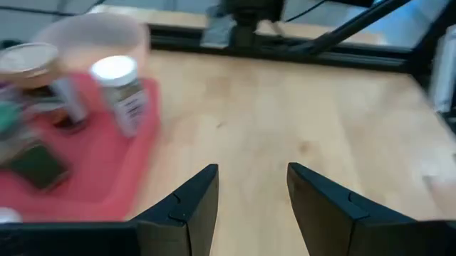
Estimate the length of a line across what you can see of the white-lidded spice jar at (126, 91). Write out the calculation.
True size ~ 4.3 cm
Edges: (108, 102), (140, 84)
Size in the image = sqrt((140 - 108)**2 + (102 - 84)**2) = 37 px
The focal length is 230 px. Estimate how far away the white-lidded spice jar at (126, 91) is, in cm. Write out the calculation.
Distance from the camera = focal length * true size / size in the image = 230 * 4.3 / 37 = 26.7 cm
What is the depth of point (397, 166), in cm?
33.1
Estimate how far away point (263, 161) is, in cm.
32.2
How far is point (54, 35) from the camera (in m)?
0.386
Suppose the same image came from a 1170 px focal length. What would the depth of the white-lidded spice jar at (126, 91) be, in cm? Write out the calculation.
Distance from the camera = focal length * true size / size in the image = 1170 * 4.3 / 37 = 136.0 cm
